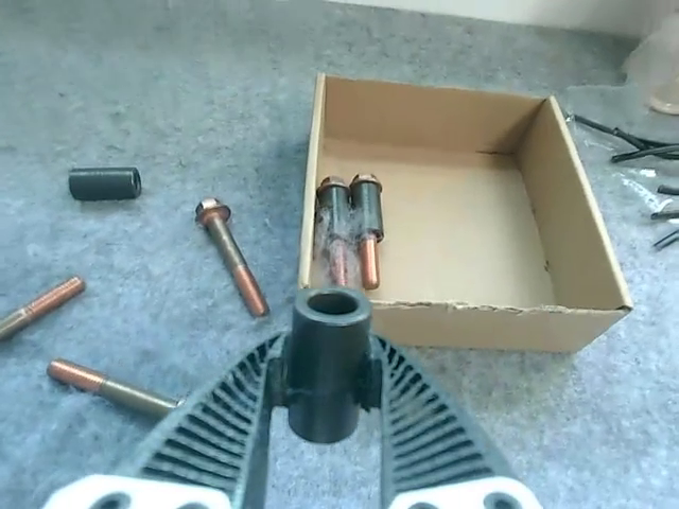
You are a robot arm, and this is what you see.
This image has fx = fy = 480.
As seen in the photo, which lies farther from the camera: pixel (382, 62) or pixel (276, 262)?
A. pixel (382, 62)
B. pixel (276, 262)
A
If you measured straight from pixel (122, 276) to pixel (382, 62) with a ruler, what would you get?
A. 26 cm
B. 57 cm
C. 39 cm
A
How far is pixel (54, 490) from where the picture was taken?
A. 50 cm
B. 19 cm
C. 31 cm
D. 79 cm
B
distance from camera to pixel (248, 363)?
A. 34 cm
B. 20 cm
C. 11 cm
C
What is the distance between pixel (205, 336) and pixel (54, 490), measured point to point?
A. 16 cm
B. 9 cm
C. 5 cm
B
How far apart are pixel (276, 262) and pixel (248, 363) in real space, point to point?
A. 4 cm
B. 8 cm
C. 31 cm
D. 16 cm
D
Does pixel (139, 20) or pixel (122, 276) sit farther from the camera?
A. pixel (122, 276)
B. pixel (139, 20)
B
